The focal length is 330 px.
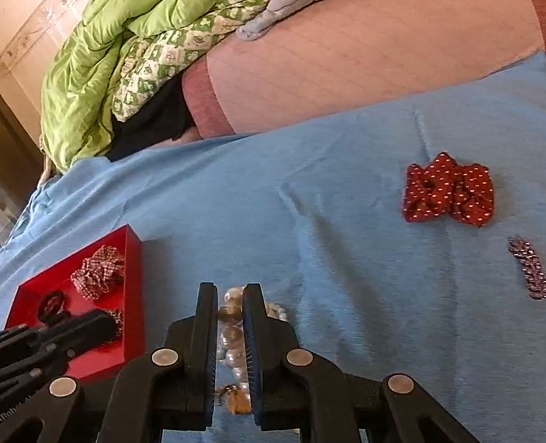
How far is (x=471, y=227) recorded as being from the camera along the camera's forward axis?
255mm

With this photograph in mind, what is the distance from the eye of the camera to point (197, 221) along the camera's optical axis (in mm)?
434

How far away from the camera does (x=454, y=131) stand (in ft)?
1.175

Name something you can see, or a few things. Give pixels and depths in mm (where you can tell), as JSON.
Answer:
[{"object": "green quilt", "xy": [145, 30], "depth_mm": 577}, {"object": "purple hair clip", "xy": [529, 269]}, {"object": "red dotted scrunchie", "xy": [449, 189], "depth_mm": 254}, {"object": "large pearl bracelet", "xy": [234, 336]}]

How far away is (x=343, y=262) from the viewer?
0.289 metres

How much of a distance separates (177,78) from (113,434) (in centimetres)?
68.7

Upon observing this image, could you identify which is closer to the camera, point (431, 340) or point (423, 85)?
point (431, 340)

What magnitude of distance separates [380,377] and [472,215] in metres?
0.151

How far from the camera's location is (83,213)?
577 mm

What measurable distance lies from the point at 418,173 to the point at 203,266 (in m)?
0.246

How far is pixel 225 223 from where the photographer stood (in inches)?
16.02

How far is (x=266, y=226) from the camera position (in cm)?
37.3

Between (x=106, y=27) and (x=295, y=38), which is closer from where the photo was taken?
(x=295, y=38)

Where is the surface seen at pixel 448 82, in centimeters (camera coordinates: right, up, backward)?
(29.9, 22.1, -45.4)

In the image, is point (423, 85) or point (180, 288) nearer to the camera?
point (180, 288)

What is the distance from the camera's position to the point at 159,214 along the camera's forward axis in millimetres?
490

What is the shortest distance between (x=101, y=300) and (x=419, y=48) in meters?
0.601

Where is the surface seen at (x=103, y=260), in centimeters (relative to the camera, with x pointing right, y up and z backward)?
(-22.3, -5.5, -39.6)
